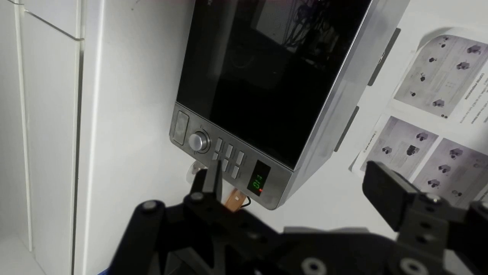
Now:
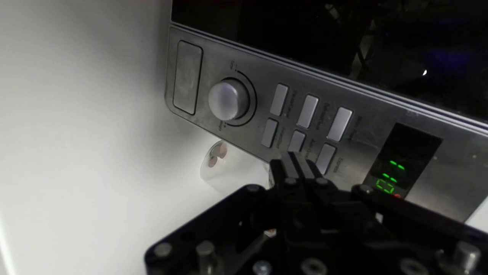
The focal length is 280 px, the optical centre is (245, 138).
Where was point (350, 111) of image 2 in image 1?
[243, 153]
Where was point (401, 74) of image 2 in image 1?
[258, 141]
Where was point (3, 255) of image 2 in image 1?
[87, 204]
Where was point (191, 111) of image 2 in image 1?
[181, 143]
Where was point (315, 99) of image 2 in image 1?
[231, 146]
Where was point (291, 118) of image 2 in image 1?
[223, 153]
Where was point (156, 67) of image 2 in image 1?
[166, 119]
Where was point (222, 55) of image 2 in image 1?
[197, 121]
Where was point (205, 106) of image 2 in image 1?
[187, 142]
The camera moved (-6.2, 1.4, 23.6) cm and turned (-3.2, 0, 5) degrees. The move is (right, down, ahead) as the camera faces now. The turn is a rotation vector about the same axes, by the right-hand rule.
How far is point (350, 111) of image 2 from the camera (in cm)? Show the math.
Match in image 1: (243, 153)
Lens distortion: small
With the camera's turn undone = (243, 153) rotated by (3.2, 0, -5) degrees = (244, 137)
Parallax in x = 244 - 350 = -106 px
Pixels from centre = 244 - 245 = -1 px
Depth = (focal length * move right - pixels from centre * move ahead) / parallax = (280 * (-6.2) - (-1) * 23.6) / (-106) = (-1736 - (-23.6)) / (-106) = -1712.4 / (-106) = 16.2 cm
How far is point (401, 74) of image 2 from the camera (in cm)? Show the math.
Match in image 1: (258, 141)
Lens distortion: small
With the camera's turn undone = (258, 141) rotated by (3.2, 0, -5) degrees = (258, 124)
Parallax in x = 258 - 401 = -143 px
Pixels from centre = 258 - 245 = 13 px
Depth = (focal length * move right - pixels from centre * move ahead) / parallax = (280 * (-6.2) - 13 * 23.6) / (-143) = (-1736 - 306.8) / (-143) = -2042.8 / (-143) = 14.3 cm
